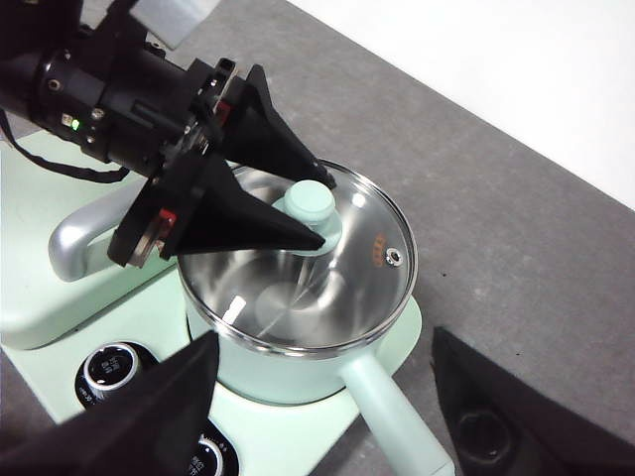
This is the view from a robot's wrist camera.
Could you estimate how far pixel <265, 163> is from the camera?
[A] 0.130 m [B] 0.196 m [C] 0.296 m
[C] 0.296 m
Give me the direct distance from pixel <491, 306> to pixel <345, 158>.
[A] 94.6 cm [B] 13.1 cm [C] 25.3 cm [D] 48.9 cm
[C] 25.3 cm
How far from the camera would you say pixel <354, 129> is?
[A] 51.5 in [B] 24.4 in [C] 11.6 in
[B] 24.4 in
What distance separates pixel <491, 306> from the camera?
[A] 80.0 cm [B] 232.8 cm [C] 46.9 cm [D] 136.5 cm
[C] 46.9 cm
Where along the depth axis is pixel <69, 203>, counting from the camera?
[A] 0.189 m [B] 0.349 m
[B] 0.349 m
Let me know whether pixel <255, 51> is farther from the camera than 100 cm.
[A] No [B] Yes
[A] No
